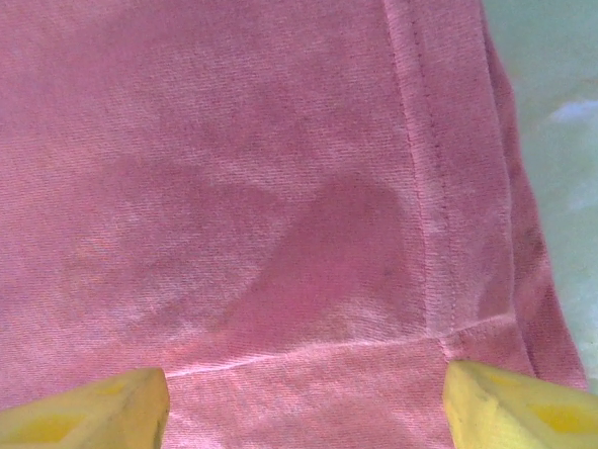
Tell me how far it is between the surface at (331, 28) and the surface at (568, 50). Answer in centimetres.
5.6 cm
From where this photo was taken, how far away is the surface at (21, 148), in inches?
4.3 in
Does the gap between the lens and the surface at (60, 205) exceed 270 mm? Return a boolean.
False
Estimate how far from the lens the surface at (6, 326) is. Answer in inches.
4.7 in
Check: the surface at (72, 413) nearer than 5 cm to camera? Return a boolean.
False
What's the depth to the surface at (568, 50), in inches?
3.6 in
